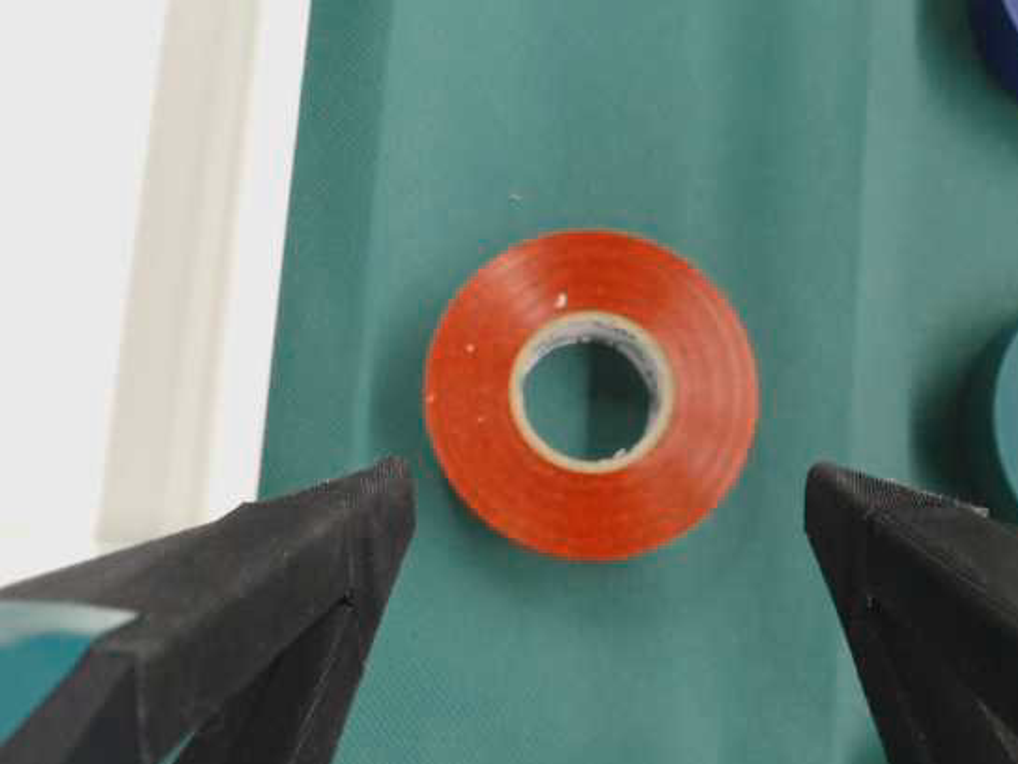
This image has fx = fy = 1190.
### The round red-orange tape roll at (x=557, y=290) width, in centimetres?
roughly 7.4 centimetres

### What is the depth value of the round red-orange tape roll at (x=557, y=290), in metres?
roughly 0.267 metres

